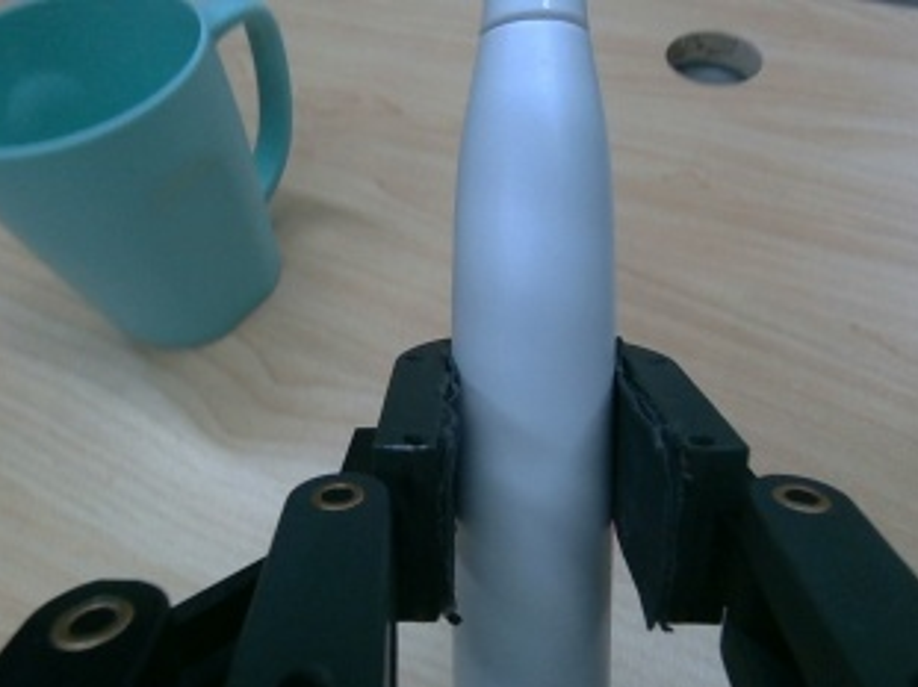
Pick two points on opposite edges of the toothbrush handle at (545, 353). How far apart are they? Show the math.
Actual size ≈ 2.3 cm
Edge pixels: (456, 353), (612, 353)
Size in the image = 612 - 456 = 156 px
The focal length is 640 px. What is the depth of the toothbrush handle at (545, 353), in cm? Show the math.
Distance = focal length × actual size / size in the image = 640 × 2.3 / 156 = 9.4 cm
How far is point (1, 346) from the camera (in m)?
0.256
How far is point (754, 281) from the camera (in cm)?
25.5
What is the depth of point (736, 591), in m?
0.073
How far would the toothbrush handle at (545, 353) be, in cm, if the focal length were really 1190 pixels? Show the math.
Distance = focal length × actual size / size in the image = 1190 × 2.3 / 156 = 17.5 cm
